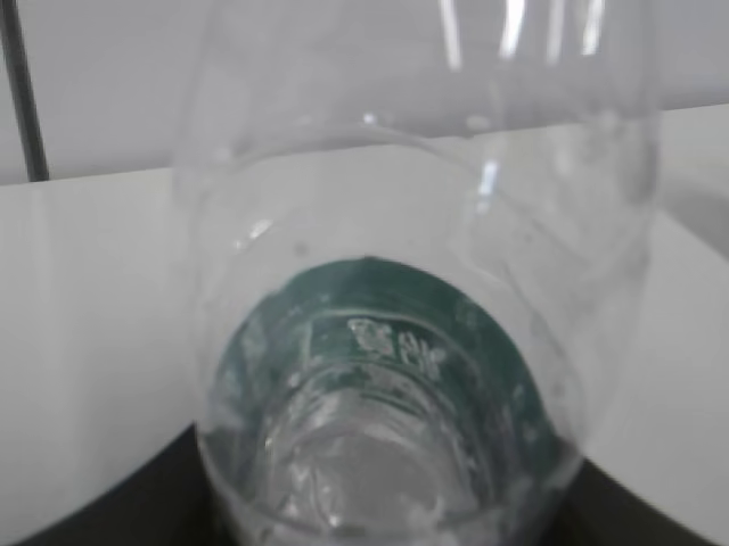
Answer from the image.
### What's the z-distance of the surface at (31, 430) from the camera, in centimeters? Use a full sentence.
Relative to the camera, the surface at (31, 430) sits at a depth of 16.0 centimeters.

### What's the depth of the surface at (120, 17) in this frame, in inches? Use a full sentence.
The surface at (120, 17) lies at roughly 9.3 inches from the camera.

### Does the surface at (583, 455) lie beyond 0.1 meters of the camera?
Yes.

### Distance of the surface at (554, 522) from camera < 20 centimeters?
Yes.

